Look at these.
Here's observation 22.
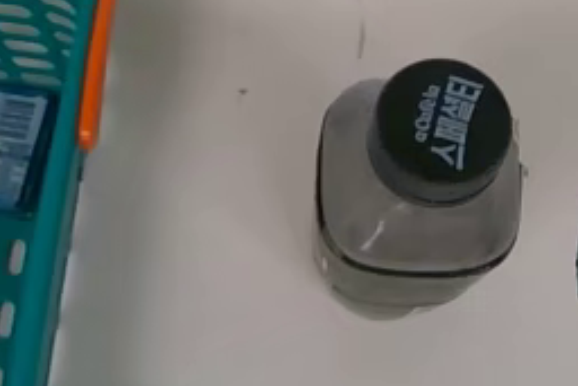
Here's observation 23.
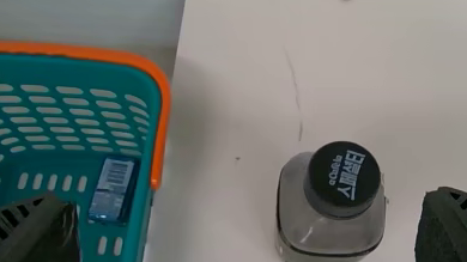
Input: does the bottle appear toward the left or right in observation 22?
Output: right
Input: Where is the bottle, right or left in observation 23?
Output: right
